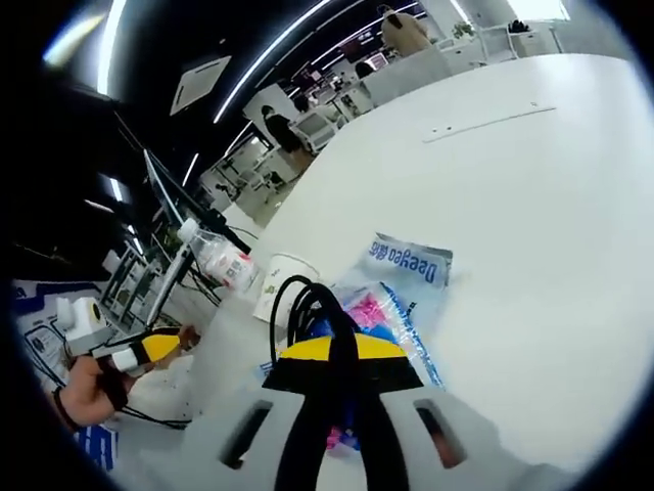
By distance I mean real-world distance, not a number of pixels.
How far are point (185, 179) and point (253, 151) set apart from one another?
2.010 m

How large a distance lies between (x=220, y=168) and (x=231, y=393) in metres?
5.657

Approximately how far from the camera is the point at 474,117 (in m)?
0.301

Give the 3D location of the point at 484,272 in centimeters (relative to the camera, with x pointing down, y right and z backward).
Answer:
(2.6, 12.1, -14.4)

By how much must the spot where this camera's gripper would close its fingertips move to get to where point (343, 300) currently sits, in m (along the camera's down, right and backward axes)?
(0.001, -0.004, -0.069)

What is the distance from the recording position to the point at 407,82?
0.785 meters

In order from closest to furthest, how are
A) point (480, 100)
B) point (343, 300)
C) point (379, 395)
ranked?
point (379, 395) → point (343, 300) → point (480, 100)

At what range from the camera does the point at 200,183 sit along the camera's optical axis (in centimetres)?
465.4

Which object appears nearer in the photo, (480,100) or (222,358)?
(222,358)

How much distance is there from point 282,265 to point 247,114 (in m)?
5.639

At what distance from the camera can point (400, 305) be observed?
0.548ft

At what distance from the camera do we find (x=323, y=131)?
254.9cm

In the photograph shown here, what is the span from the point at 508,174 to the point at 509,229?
3.36 inches

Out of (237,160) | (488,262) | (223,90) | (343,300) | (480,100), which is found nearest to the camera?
(488,262)

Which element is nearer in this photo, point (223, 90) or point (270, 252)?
point (270, 252)

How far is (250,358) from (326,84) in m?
3.618

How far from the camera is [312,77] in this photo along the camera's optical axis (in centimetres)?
260.9

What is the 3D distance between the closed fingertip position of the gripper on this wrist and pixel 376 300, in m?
0.052

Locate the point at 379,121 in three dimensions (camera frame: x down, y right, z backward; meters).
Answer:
(-0.403, 0.149, -0.645)

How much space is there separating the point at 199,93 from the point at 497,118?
152.65 inches

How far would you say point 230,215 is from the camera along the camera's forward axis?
1.766m

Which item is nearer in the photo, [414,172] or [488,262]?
[488,262]

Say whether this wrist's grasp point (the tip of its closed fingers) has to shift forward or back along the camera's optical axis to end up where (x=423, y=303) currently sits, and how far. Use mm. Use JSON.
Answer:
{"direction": "forward", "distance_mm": 28}

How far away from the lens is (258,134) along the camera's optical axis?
4.681m

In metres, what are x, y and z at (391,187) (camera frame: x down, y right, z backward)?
(-0.081, 0.086, -0.319)

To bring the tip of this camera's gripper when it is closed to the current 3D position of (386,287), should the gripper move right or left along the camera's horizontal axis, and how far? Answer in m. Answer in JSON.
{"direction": "right", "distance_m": 0.033}

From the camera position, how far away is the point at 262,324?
0.949 feet
